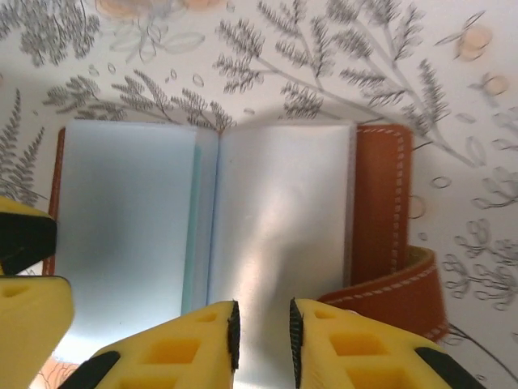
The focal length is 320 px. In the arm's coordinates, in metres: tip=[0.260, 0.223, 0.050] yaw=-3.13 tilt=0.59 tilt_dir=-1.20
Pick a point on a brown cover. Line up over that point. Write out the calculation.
Brown cover: at (396, 291)
Going straight down, the gripper lands at: (274, 303)
Error right in the image ≈ 0.038 m
Error up in the image ≈ 0.008 m
Image right, in the arm's axes = (cos(yaw), sin(yaw)) = (cos(-3.13), sin(-3.13)) = (-1.000, -0.012)
Image up, in the arm's axes = (-sin(yaw), cos(yaw)) = (0.012, -1.000)
Move = error right × image right + error up × image up = 0.038 × (-1.000, -0.012) + 0.008 × (0.012, -1.000) = (-0.038, -0.008) m
New position = tip + move = (0.260, 0.223) + (-0.038, -0.008) = (0.222, 0.215) m
Length of the move = √((-0.038)² + (-0.008)²) = 0.039 m
Already lined up (within 0.02 m)? 0.039 ≥ 0.02, so no
